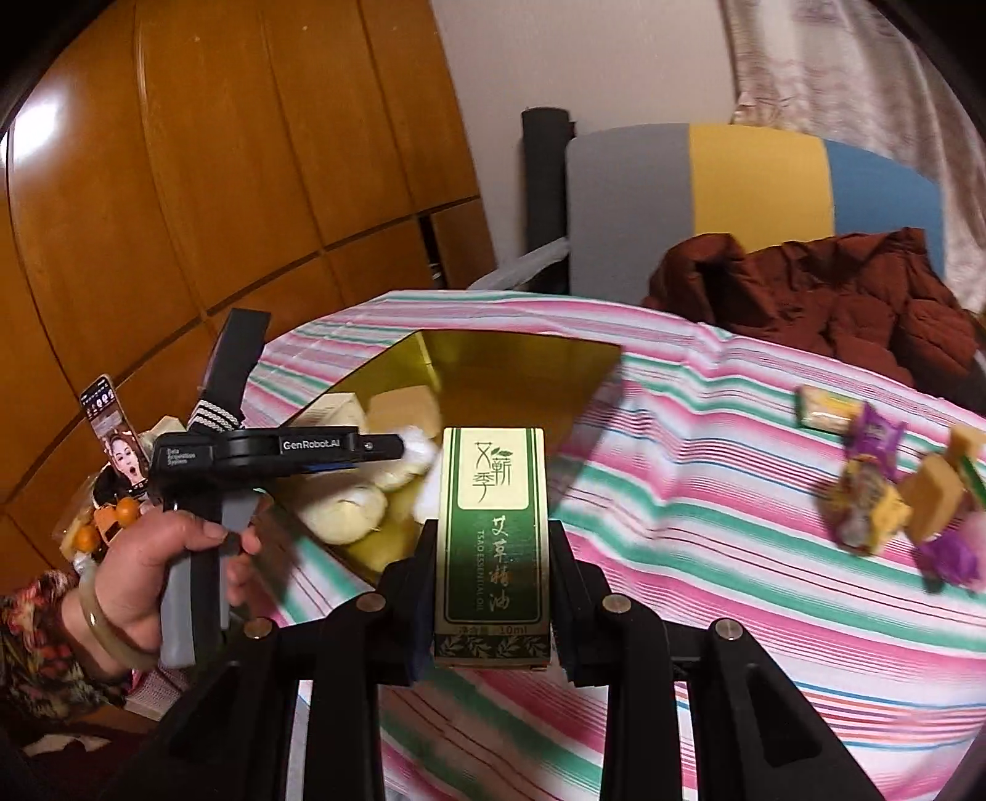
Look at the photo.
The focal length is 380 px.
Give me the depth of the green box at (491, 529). 10.3 cm.
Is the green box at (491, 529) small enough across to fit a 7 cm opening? Yes.
